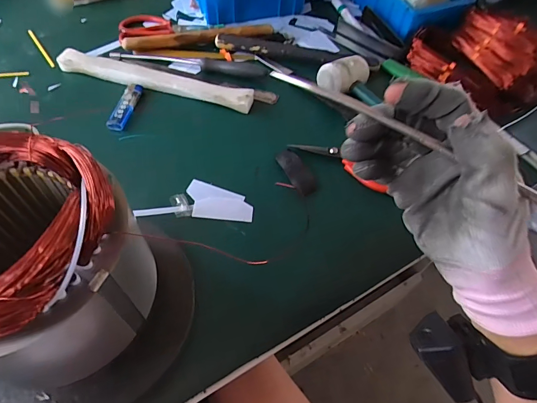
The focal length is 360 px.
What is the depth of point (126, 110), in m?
0.506
